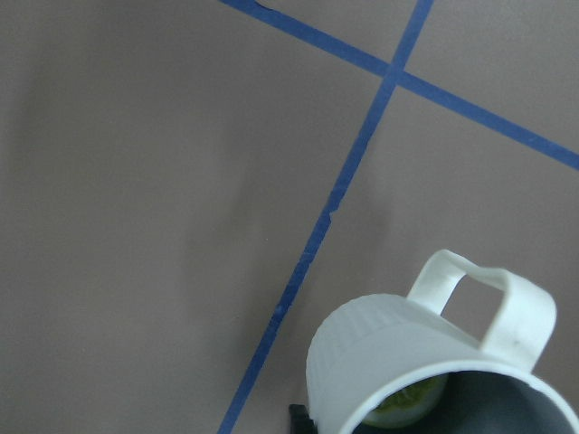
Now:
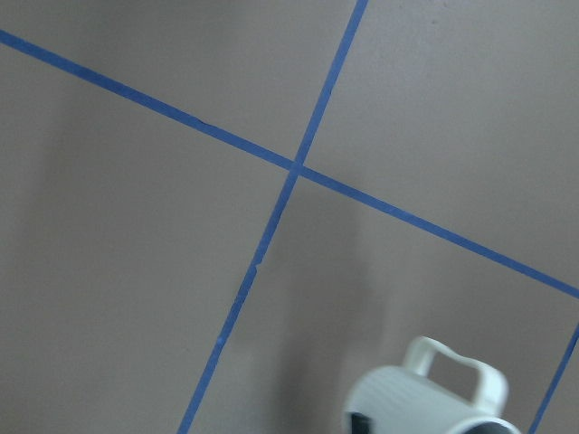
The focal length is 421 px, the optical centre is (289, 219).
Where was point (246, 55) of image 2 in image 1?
out of view
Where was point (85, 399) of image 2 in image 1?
[112, 370]
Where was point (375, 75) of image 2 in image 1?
out of view
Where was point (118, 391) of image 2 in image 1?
[151, 364]
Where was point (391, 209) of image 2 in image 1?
[529, 138]
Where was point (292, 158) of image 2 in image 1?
[388, 59]
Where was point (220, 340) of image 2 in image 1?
[279, 309]
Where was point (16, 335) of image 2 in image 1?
[29, 288]
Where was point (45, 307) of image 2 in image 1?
[61, 255]
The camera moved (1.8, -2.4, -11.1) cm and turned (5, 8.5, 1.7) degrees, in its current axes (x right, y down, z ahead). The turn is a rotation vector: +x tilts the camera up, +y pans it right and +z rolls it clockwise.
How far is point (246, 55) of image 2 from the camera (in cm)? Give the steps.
In image 1: out of view, so can't triangulate
Estimated depth ≈ 38.6 cm
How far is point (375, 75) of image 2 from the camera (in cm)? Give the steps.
In image 1: out of view, so can't triangulate
Estimated depth ≈ 41.2 cm
